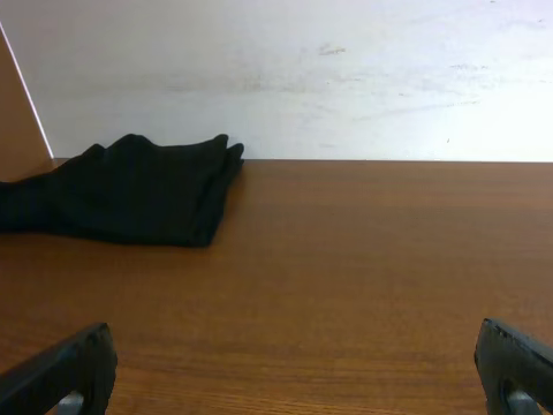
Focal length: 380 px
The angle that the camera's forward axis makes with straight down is 60°.
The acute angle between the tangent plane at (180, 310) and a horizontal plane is 0°.
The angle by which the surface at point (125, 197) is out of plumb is 84°.
